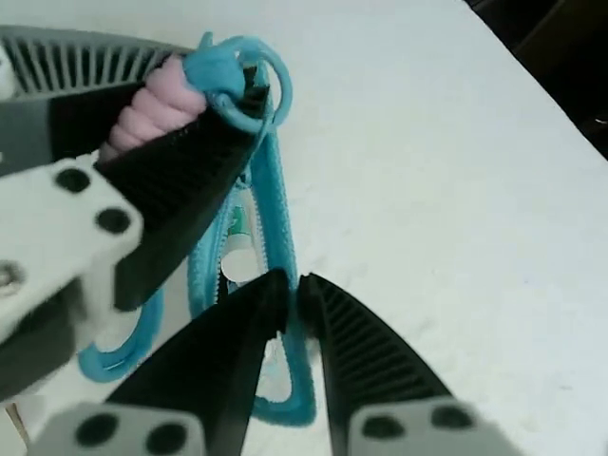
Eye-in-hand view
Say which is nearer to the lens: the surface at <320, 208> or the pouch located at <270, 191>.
the pouch located at <270, 191>

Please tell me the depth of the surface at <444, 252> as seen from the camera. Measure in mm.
316 millimeters

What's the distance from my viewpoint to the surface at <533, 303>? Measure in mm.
319 millimeters

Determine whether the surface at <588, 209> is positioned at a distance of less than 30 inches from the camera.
yes

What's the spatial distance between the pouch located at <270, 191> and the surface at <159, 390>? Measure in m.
0.09 meters

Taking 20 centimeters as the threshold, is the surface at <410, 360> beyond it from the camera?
no

